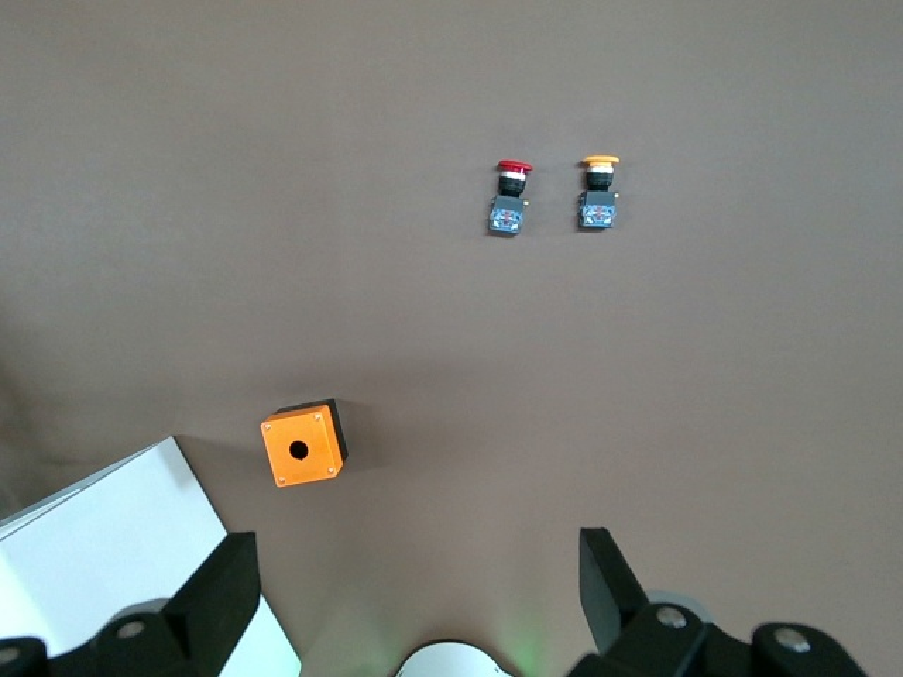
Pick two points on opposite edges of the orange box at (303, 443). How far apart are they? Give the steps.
Physical size ≈ 8.4 cm
Edge pixels: (267, 452), (341, 435)
Size in pixels = √((341 - 267)² + (452 - 435)²) = 76 px
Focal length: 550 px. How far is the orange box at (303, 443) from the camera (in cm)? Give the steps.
Depth = focal length × physical size / size in pixels = 550 × 8.4 / 76 = 60.8 cm
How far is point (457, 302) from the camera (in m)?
0.644
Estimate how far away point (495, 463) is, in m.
0.673
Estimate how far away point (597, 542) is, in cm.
13.8
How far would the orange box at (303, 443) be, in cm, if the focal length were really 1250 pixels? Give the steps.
Depth = focal length × physical size / size in pixels = 1250 × 8.4 / 76 = 138.2 cm
